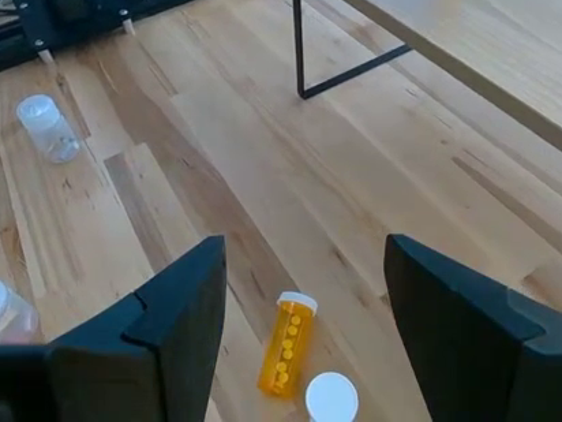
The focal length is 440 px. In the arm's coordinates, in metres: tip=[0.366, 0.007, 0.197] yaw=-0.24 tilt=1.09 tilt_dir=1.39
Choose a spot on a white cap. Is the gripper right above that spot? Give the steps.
White cap: pixel (330, 396)
Going straight down, the gripper lands at: (326, 410)
Offset right in the picture ≈ 0.002 m
Offset up in the picture ≈ 0.007 m
Picture right, in the arm's axes = (cos(yaw), sin(yaw)) = (cos(-0.24), sin(-0.24)) = (0.971, -0.238)
Picture up, in the arm's axes = (-sin(yaw), cos(yaw)) = (0.238, 0.971)
Move = offset right × picture right + offset up × picture up = 0.002 × (0.971, -0.238) + 0.007 × (0.238, 0.971) = (0.004, 0.006) m
New position = tip + move = (0.366, 0.007) + (0.004, 0.006) = (0.370, 0.013) m
Distance to move = √(0.004² + 0.006²) = 0.007 m
Lined up (within 0.02 m)? 0.007 < 0.02, so yes
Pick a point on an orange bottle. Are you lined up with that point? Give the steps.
Orange bottle: pixel (296, 305)
Going straight down, the gripper lands at: (326, 410)
Offset right in the picture ≈ -0.015 m
Offset up in the picture ≈ 0.075 m
Picture right, in the arm's axes = (cos(yaw), sin(yaw)) = (cos(-0.24), sin(-0.24)) = (0.971, -0.238)
Picture up, in the arm's axes = (-sin(yaw), cos(yaw)) = (0.238, 0.971)
Move = offset right × picture right + offset up × picture up = -0.015 × (0.971, -0.238) + 0.075 × (0.238, 0.971) = (0.003, 0.076) m
New position = tip + move = (0.366, 0.007) + (0.003, 0.076) = (0.369, 0.083) m
Distance to move = √(0.003² + 0.076²) = 0.076 m
Lined up (within 0.02 m)? 0.076 ≥ 0.02, so no
